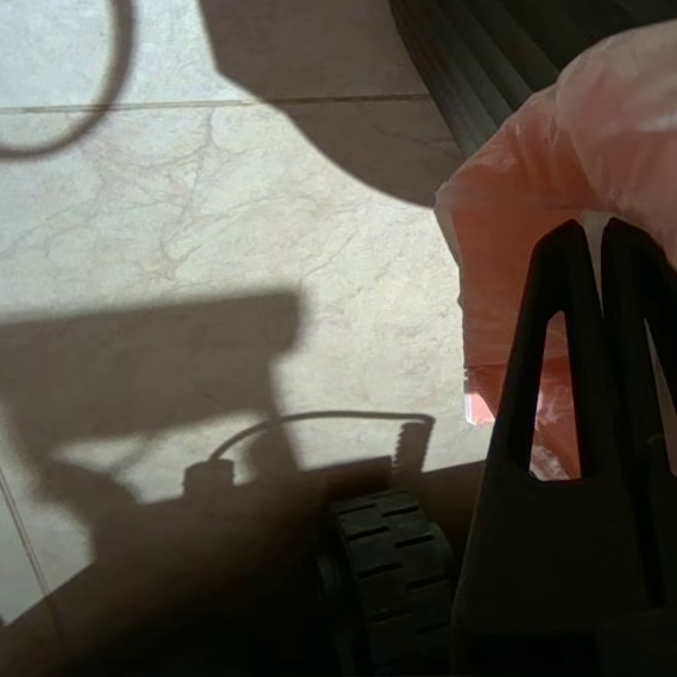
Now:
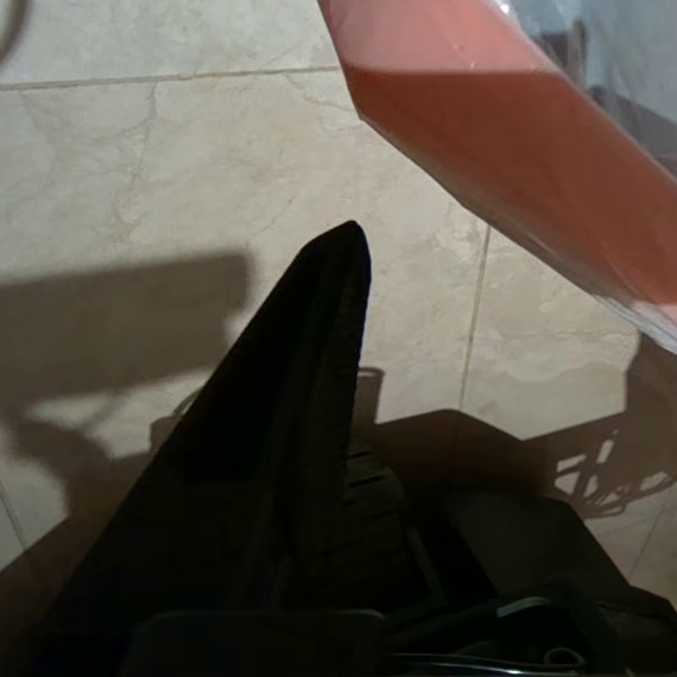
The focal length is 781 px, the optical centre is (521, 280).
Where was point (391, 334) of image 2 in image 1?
[445, 379]
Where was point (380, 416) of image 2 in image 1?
[427, 465]
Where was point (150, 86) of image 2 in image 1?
[207, 111]
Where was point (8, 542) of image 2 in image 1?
[29, 588]
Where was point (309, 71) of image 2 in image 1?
[381, 99]
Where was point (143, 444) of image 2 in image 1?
[175, 490]
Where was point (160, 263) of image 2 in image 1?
[207, 301]
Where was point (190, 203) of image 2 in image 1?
[243, 238]
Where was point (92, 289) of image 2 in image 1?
[131, 327]
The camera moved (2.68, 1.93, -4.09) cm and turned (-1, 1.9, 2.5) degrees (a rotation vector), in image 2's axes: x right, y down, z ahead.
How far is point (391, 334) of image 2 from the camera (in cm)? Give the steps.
Same point in image 1: (445, 379)
Lens distortion: small
With the camera's turn undone = (445, 379) rotated by (1, -1.9, -2.5) degrees = (423, 369)
Disparity in y = 369 - 334 = 35 px
Pixels from centre = 369 - 280 = 89 px
Depth = (focal length * move down - pixels from centre * move ahead) / disparity = (781 * 1.93 - 89 * (-4.09)) / 35 = (1507.33 - (-364.01)) / 35 = 1871.34 / 35 = 53.5 cm
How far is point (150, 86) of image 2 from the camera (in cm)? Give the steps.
Same point in image 1: (207, 111)
Lens distortion: small
With the camera's turn undone = (207, 111) rotated by (1, -1.9, -2.5) degrees = (168, 109)
Disparity in y = 109 - 86 = 23 px
Pixels from centre = 109 - 280 = -171 px
Depth = (focal length * move down - pixels from centre * move ahead) / disparity = (781 * 1.93 - (-171) * (-4.09)) / 23 = (1507.33 - 699.39) / 23 = 807.94 / 23 = 35.1 cm
